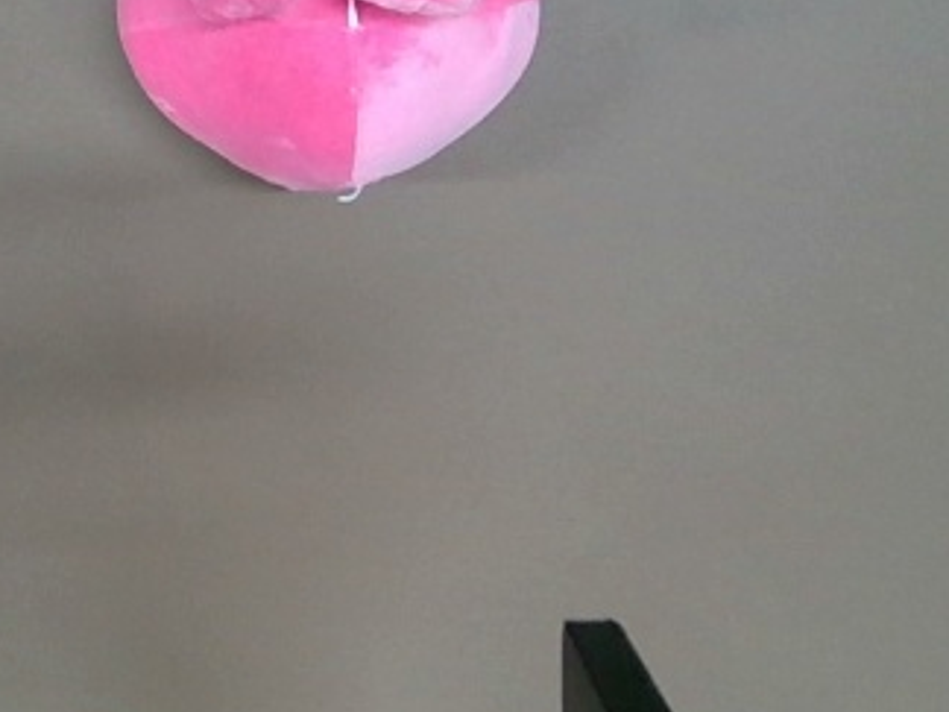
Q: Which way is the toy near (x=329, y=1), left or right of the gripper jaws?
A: The answer is right.
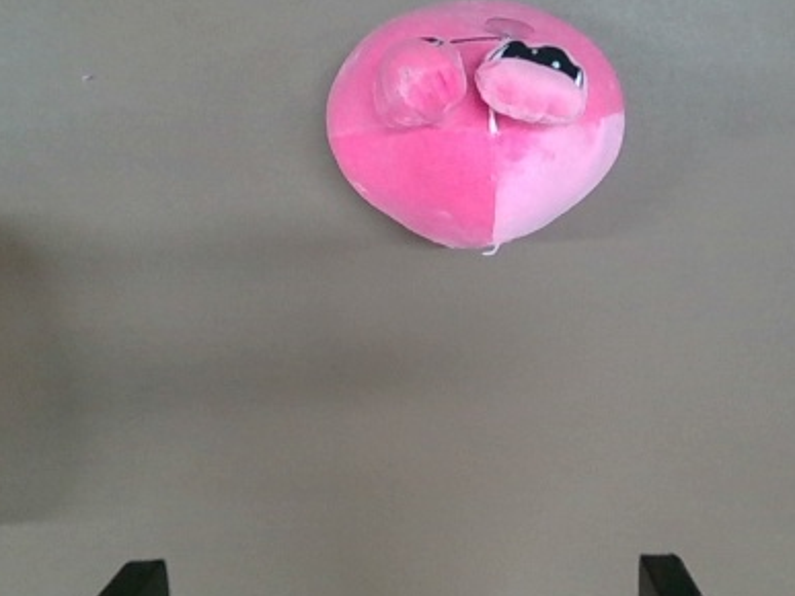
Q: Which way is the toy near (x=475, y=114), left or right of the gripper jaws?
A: The answer is right.
